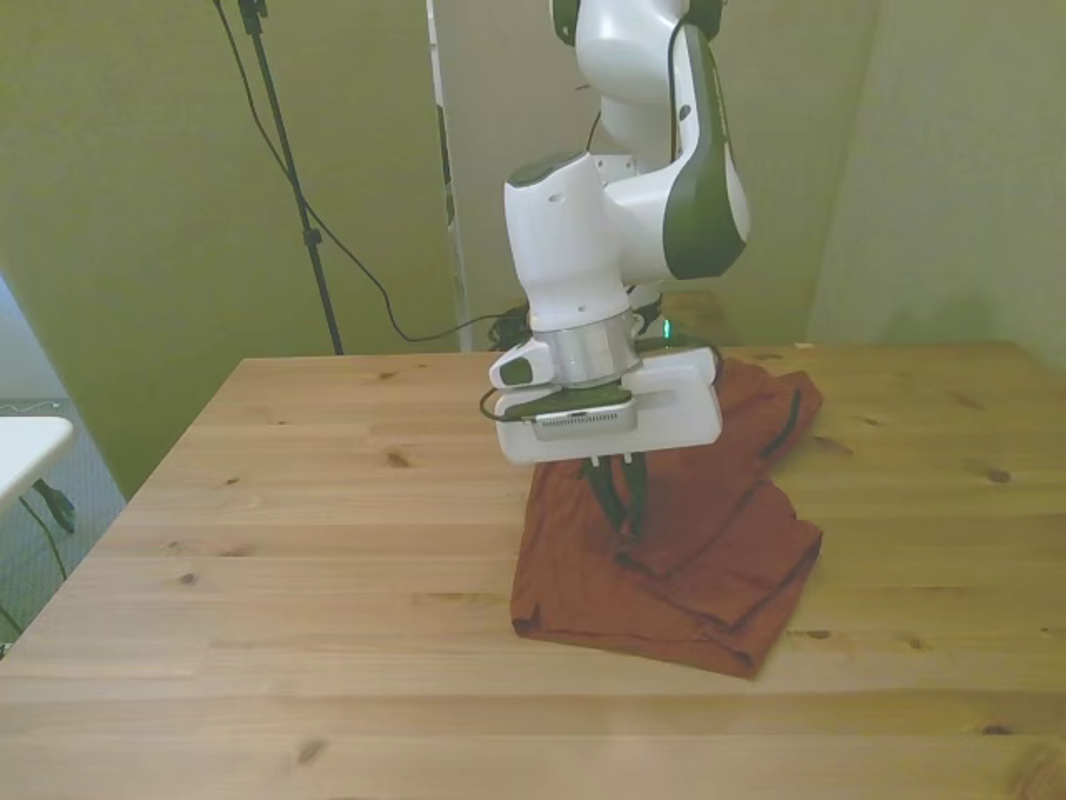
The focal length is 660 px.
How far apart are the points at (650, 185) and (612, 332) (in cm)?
13.2
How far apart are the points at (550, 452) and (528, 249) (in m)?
0.188
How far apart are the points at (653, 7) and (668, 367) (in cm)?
35.5
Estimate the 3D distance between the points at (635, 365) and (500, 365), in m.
0.116
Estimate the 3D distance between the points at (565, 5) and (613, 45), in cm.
19.7
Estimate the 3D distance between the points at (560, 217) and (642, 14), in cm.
27.0
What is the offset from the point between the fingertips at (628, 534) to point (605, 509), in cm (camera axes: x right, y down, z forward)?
-2.4, -2.6, -1.5
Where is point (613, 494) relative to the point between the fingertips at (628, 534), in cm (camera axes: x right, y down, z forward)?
-1.6, -4.0, -1.4
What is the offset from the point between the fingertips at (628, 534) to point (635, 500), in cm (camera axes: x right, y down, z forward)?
0.2, -3.6, -2.7
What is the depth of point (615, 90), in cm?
66.9
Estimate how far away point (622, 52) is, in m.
0.627
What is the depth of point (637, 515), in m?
0.602
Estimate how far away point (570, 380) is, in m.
0.540
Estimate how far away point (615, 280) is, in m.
0.530
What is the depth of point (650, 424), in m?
0.558
